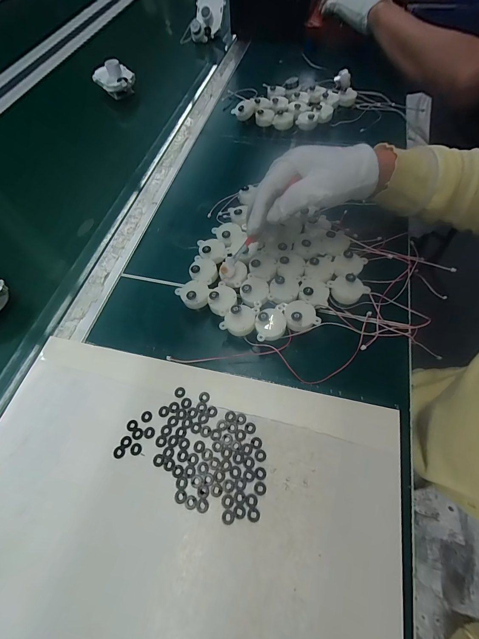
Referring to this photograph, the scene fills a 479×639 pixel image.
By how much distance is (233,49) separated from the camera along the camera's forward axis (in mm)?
646

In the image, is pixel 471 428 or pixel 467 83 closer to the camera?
pixel 471 428

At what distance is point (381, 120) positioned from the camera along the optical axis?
0.489 meters

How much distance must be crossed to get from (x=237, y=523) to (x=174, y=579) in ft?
0.199

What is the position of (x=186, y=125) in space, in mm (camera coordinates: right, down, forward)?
(-95, -347, 526)

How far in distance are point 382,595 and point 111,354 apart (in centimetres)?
31.2

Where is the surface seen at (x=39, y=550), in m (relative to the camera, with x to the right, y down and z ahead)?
(-0.164, 0.189, 0.241)

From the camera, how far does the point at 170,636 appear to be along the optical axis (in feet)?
0.700

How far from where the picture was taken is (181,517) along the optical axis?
0.808 ft

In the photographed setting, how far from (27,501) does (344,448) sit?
0.284 m

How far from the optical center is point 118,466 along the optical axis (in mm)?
269

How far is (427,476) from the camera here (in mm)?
245

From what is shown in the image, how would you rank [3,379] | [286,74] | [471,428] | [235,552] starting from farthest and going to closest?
[286,74] → [3,379] → [235,552] → [471,428]

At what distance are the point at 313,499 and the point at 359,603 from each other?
0.223 ft

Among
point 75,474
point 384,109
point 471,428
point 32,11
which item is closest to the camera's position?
point 471,428

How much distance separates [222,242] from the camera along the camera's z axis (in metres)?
0.360

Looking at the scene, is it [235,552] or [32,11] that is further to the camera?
[32,11]

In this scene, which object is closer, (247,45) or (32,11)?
(247,45)

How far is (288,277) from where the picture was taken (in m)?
0.329

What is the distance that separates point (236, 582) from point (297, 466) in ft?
0.316

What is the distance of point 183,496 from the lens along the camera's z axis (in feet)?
0.831

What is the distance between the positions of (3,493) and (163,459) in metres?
0.143

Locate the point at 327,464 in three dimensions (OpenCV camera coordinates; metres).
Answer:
(0.078, 0.128, 0.258)
